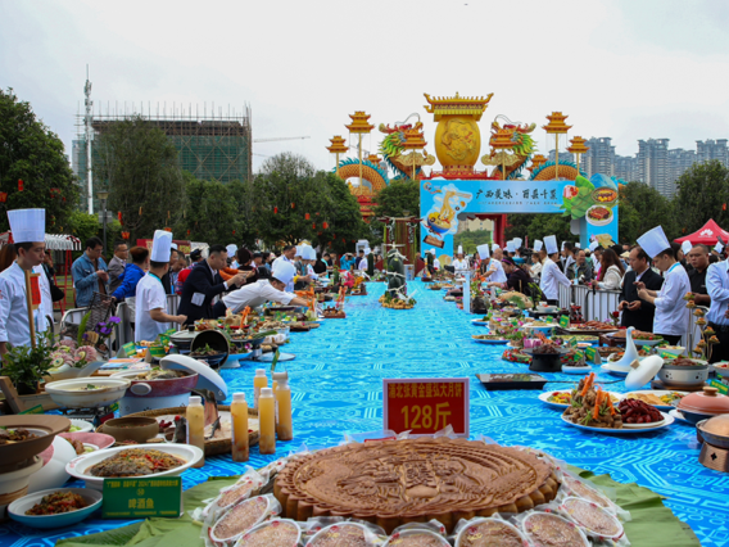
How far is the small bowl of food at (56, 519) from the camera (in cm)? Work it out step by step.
Endpoints: (7, 512), (101, 503)
Real size ≈ 29.3 cm
Apparent size = √((101 − 7)² + (512 − 503)²) = 94 px
Focal length ≈ 630 px
Distance from the camera = focal length × real size ÷ apparent size = 630 × 29.3 ÷ 94 = 196.4 cm
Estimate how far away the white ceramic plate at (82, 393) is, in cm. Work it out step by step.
Endpoints: (46, 391), (130, 385)
Real size ≈ 37.9 cm
Apparent size = √((130 − 46)² + (391 − 385)²) = 84 px
Distance from the camera = focal length × real size ÷ apparent size = 630 × 37.9 ÷ 84 = 284.2 cm
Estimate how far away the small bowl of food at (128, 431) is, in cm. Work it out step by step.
Endpoints: (98, 429), (158, 430)
Real size ≈ 25.0 cm
Apparent size = √((158 − 98)² + (430 − 429)²) = 60 px
Distance from the camera = focal length × real size ÷ apparent size = 630 × 25.0 ÷ 60 = 262.5 cm
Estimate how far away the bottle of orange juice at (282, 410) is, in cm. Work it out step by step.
Endpoints: (280, 371), (285, 441)
Real size ≈ 31.1 cm
Apparent size = √((285 − 280)² + (441 − 371)²) = 70 px
Distance from the camera = focal length × real size ÷ apparent size = 630 × 31.1 ÷ 70 = 279.9 cm
